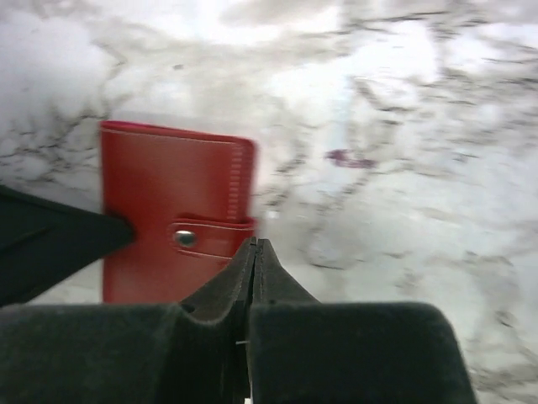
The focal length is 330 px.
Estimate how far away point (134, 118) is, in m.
0.171
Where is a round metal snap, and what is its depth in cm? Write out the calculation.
Pixel: (183, 237)
Edges: (175, 239), (196, 239)
Size in the image = 196 - 175 = 21 px
Physical size ≈ 1.2 cm
Distance from the camera = focal length * physical size / size in the image = 330 * 1.2 / 21 = 18.9 cm
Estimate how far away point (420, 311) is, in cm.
3.3
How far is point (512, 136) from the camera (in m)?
0.163
